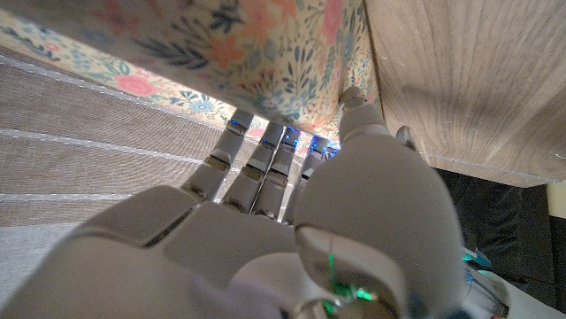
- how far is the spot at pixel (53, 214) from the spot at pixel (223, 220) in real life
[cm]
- Approx. 56.3 centimeters
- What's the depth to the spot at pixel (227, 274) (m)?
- Approx. 0.056 meters
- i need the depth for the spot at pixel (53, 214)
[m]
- Approx. 0.398 meters
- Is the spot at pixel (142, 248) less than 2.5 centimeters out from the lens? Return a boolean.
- False
